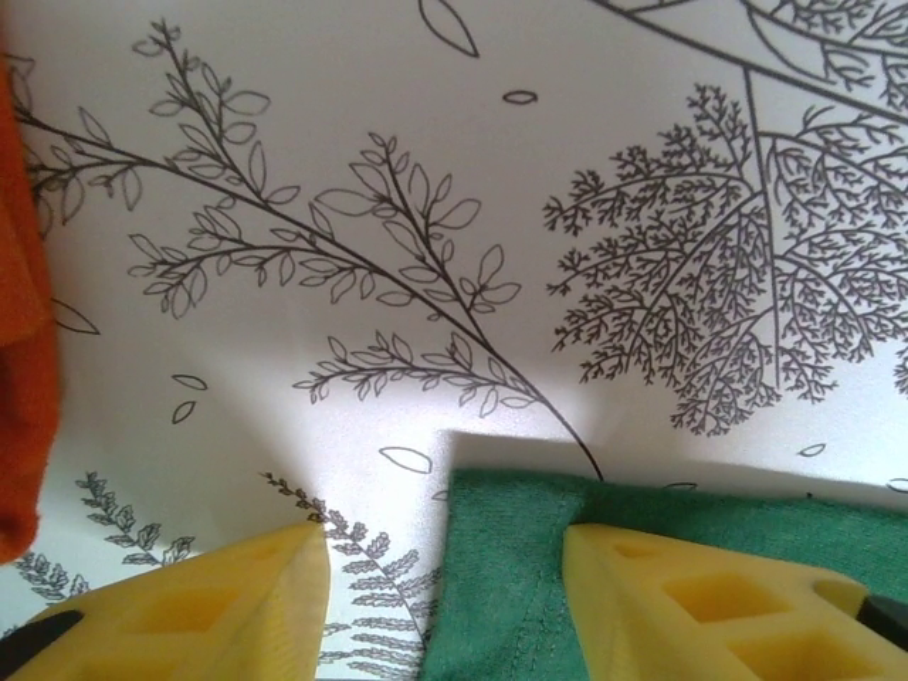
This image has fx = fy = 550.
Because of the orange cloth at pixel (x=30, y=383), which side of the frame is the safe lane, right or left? right
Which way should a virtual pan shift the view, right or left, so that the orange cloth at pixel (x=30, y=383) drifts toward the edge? right
